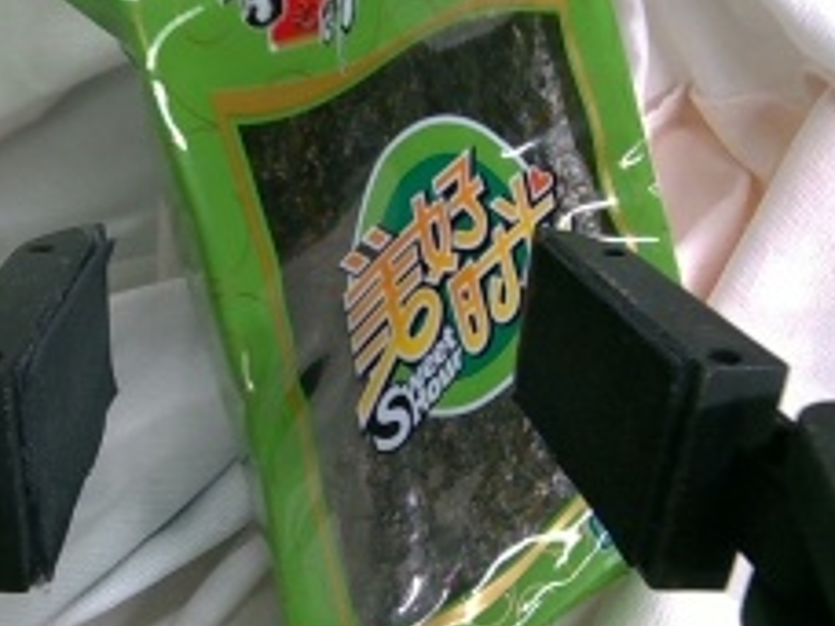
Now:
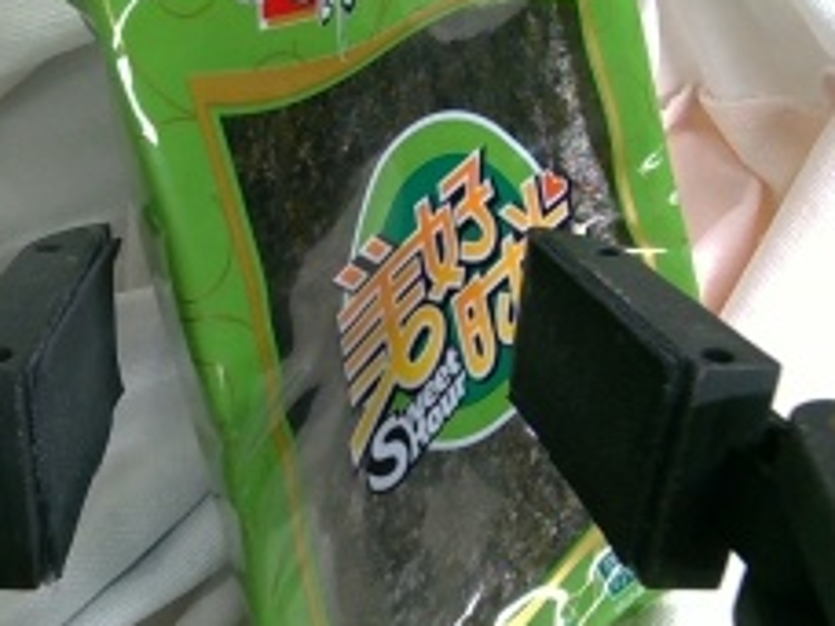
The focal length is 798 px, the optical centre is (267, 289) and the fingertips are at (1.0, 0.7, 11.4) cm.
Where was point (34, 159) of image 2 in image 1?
[75, 165]
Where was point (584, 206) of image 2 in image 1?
[569, 198]
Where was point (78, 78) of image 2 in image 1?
[112, 94]
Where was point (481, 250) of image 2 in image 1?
[473, 239]
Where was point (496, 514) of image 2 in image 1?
[492, 475]
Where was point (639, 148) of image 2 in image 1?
[618, 145]
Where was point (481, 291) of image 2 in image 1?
[474, 275]
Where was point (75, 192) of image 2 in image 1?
[111, 193]
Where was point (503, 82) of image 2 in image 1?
[491, 88]
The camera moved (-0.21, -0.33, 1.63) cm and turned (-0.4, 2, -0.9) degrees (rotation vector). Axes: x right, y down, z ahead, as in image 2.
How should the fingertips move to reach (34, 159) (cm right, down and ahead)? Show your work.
Match in image 1: (75, 165)
Lens distortion: small
With the camera's turn undone = (75, 165) rotated by (0.4, -2, 0.9) degrees = (47, 155)
Disparity in x = 47 - 34 = 13 px
Pixels from centre = 47 - 267 = -220 px
Depth = (focal length × move right - pixels from centre × move ahead) / disparity = (798 × (-0.21) - (-220) × 1.63) / 13 = (-167.58 - (-358.6)) / 13 = 191.02 / 13 = 14.7 cm
Right of the camera = (x - centre x) × depth / focal length = (34 - 267) × 14.7 / 798 = -4.3 cm
Down from the camera = (y - centre y) × depth / focal length = (159 - 289) × 14.7 / 798 = -2.4 cm
Offset = (right, down, depth) - fingertips = (-4.3, -2.4, 14.7) - (1.0, 0.7, 11.4) = (-5.3, -3.1, 3.3) cm
Between the fingers? no
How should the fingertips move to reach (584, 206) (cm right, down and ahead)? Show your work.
Match in image 1: (569, 198)
Lens distortion: small
With the camera's turn undone = (569, 198) rotated by (0.4, -2, 0.9) degrees = (539, 198)
Disparity in x = 539 - 584 = -45 px
Pixels from centre = 539 - 267 = 272 px
Depth = (focal length × move right - pixels from centre × move ahead) / disparity = (798 × (-0.21) - 272 × 1.63) / (-45) = (-167.58 - 443.36) / (-45) = -610.94 / (-45) = 13.6 cm
Right of the camera = (x - centre x) × depth / focal length = (584 - 267) × 13.6 / 798 = 5.4 cm
Down from the camera = (y - centre y) × depth / focal length = (206 - 289) × 13.6 / 798 = -1.4 cm
Offset = (right, down, depth) - fingertips = (5.4, -1.4, 13.6) - (1.0, 0.7, 11.4) = (4.4, -2.1, 2.2) cm
Between the fingers? no
